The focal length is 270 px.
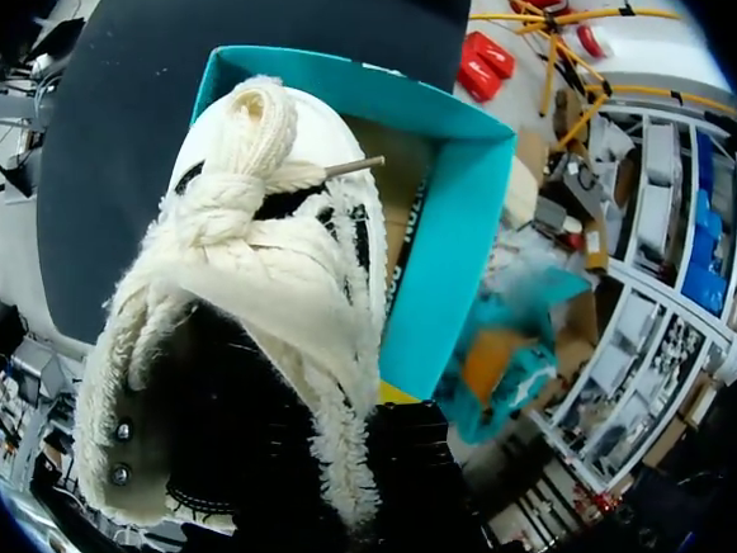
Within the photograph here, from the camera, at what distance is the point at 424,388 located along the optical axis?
1.030 ft

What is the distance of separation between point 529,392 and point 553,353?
21.9 cm

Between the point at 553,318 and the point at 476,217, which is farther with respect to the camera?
the point at 553,318

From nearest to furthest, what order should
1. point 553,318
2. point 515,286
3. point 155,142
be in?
point 155,142 < point 553,318 < point 515,286

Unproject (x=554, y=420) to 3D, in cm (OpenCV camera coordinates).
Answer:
(129.8, 98.0, 131.8)

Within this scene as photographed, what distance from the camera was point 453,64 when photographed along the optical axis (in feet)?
1.026

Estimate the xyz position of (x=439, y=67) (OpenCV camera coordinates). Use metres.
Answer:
(0.112, -0.322, 0.311)

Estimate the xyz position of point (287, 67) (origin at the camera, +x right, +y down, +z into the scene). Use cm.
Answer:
(-6.6, -17.5, 16.6)

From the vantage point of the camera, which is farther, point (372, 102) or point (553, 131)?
point (553, 131)

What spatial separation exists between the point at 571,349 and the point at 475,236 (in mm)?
1287

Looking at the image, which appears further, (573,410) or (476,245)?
(573,410)

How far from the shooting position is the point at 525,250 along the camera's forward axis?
4.076 feet

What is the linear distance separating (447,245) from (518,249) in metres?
1.147

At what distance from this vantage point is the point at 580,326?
1085 millimetres

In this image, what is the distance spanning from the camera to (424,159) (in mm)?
350

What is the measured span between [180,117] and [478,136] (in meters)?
0.369

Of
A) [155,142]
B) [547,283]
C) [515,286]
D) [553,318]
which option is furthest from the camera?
[515,286]

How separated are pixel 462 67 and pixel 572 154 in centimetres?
73.9

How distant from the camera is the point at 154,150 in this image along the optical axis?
238mm

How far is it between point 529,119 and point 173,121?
5.515ft

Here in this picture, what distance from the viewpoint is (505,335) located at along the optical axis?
1260mm

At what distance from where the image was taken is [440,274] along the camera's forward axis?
1.026ft

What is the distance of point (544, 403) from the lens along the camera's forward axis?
149.6 centimetres
